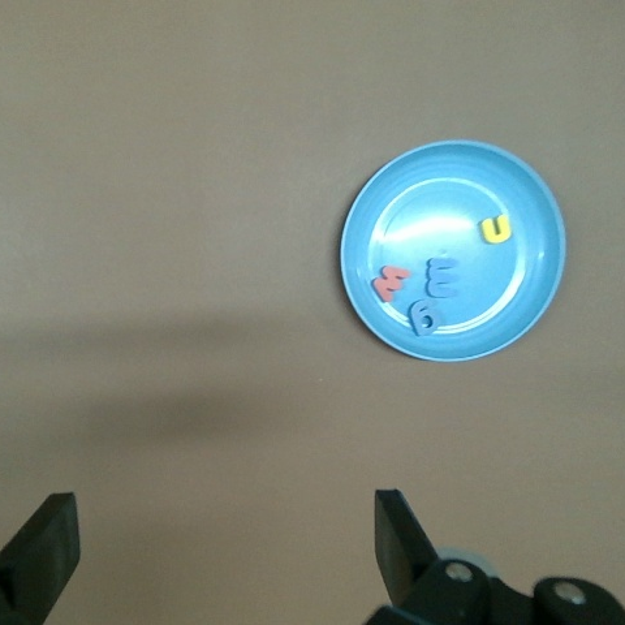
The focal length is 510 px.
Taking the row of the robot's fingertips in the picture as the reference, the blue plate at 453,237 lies above it.
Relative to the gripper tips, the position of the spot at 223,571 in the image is lower.
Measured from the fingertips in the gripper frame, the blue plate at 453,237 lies 19.4 cm to the right, 9.6 cm up and 31.7 cm forward.
